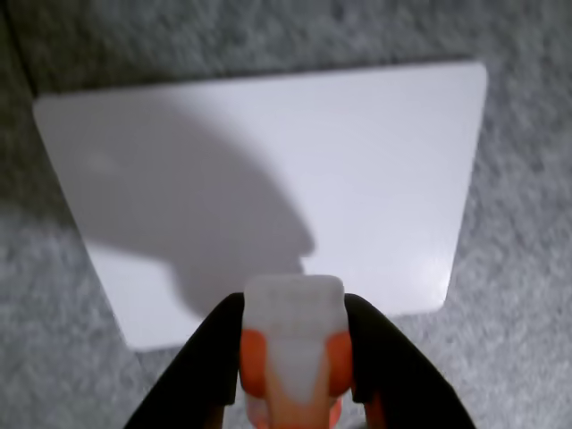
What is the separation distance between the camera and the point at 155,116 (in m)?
0.099

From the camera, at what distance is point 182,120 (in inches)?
3.94

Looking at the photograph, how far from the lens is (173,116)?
0.099m

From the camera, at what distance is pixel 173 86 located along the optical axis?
0.096m

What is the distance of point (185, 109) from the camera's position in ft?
0.323

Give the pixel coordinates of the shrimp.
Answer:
[332, 363]
